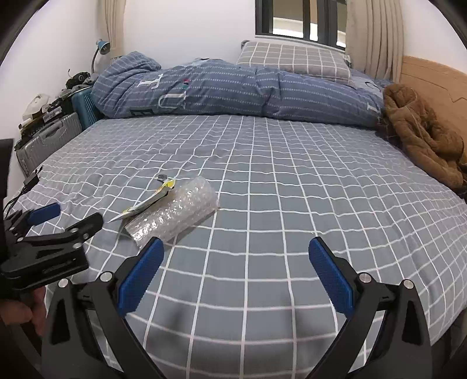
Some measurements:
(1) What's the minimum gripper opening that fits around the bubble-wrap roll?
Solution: It's about 5.1 centimeters across.
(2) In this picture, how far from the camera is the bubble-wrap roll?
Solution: The depth is 23.9 centimeters.
